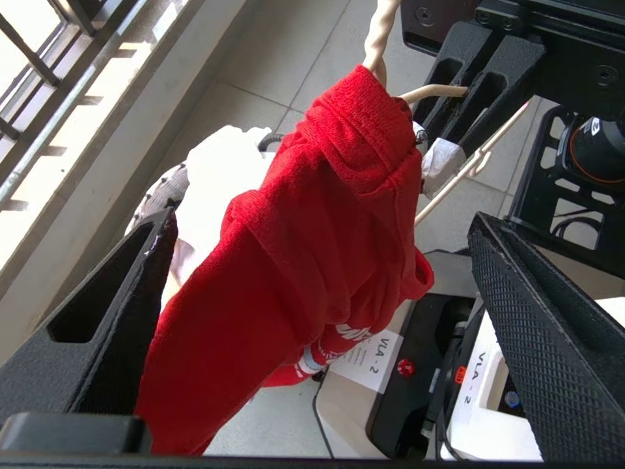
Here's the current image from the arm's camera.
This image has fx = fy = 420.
The range from the camera to pixel x=460, y=426 is 0.465 metres.
Seen from the camera, pixel x=478, y=40 lies at a depth of 0.204 metres.
Pixel x=568, y=200 lies at roughly 0.577 metres from the camera.
The actual distance between pixel x=449, y=98 and pixel x=189, y=21 is close to 0.933 metres.
Looking at pixel x=189, y=21 and pixel x=62, y=163, what sits nearer the lens is pixel x=62, y=163.
